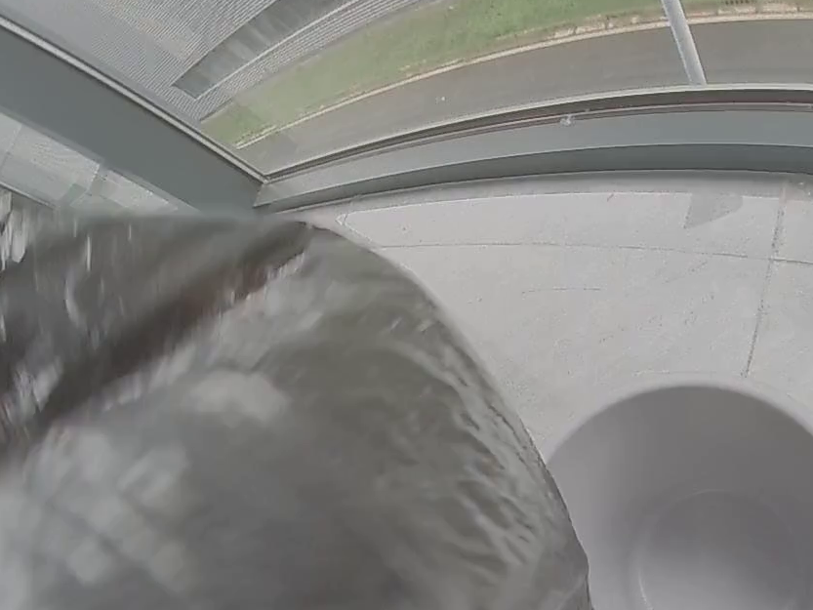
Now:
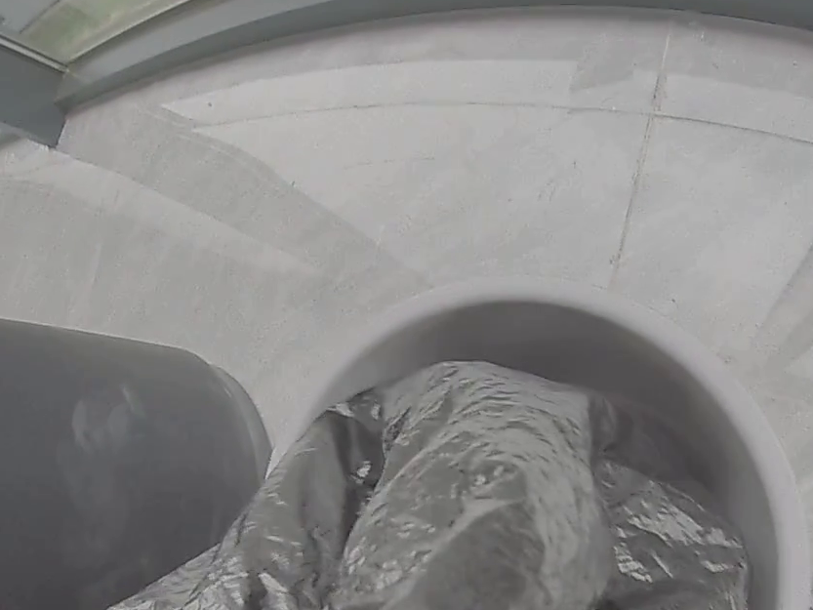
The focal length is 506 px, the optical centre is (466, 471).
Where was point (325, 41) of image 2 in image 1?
[505, 186]
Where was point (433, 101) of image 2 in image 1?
[598, 243]
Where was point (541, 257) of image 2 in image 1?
[686, 370]
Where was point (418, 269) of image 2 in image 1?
[586, 376]
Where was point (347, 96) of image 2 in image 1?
[526, 233]
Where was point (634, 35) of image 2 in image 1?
[756, 194]
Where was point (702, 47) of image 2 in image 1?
[808, 202]
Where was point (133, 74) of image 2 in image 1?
[329, 193]
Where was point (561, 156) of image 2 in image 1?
[702, 291]
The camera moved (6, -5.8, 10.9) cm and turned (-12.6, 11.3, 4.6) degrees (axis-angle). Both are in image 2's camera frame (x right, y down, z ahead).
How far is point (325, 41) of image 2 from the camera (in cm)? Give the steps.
Match in image 1: (505, 186)
Lens distortion: too large to triangulate
Depth by eye ~ 49.3 cm
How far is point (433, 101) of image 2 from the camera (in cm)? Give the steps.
Match in image 1: (598, 243)
Lens distortion: too large to triangulate
Depth by eye ~ 44.5 cm
